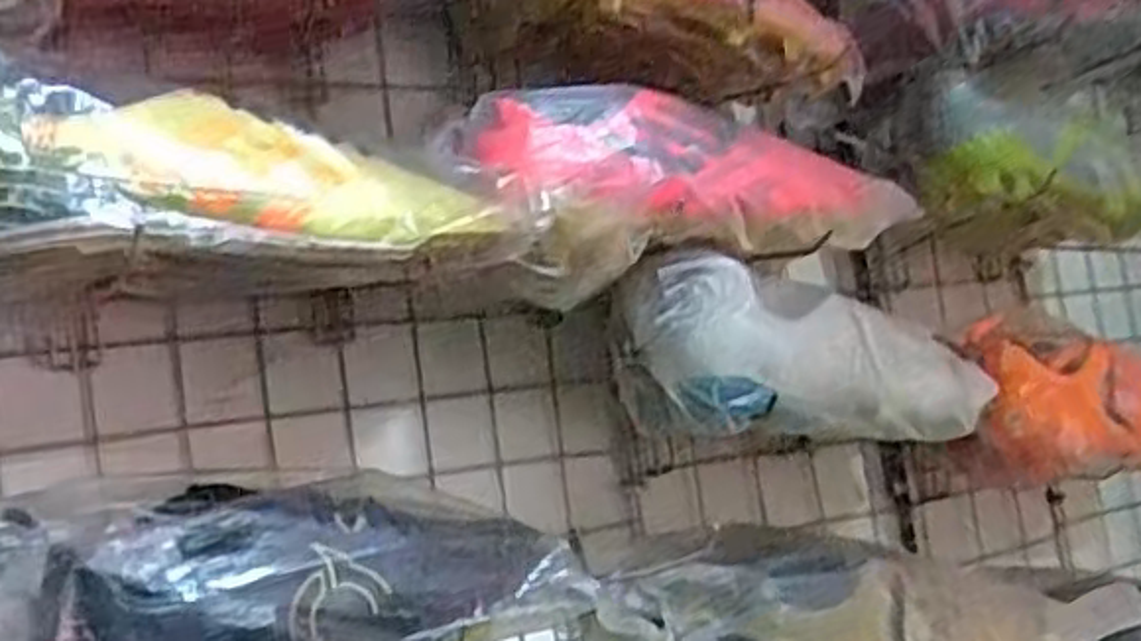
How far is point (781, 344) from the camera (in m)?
0.656
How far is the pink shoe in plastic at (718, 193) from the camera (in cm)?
66.9
